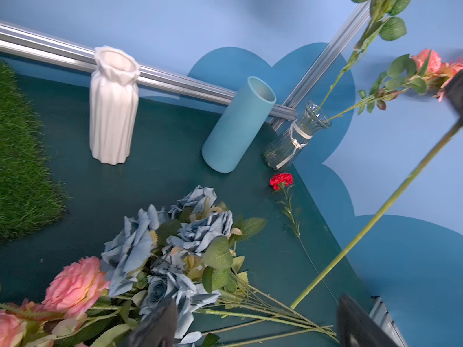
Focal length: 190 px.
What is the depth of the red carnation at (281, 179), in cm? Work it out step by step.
Real size ≈ 6.8 cm
Edges: (270, 184), (292, 175)
Size in the image = √((292 − 270)² + (184 − 175)²) = 24 px
Depth = focal length × real size / size in the image = 190 × 6.8 / 24 = 53.8 cm
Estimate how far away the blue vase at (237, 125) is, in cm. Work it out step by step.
Real size ≈ 21.6 cm
Edges: (211, 168), (265, 83)
Size in the image = √((265 − 211)² + (168 − 83)²) = 101 px
Depth = focal length × real size / size in the image = 190 × 21.6 / 101 = 40.6 cm
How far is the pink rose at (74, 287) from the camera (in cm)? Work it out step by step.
Real size ≈ 5.1 cm
Edges: (59, 273), (93, 304)
Size in the image = √((93 − 59)² + (304 − 273)²) = 46 px
Depth = focal length × real size / size in the image = 190 × 5.1 / 46 = 21.1 cm
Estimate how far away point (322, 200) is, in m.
0.714
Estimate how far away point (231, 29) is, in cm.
45.7
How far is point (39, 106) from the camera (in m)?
0.330
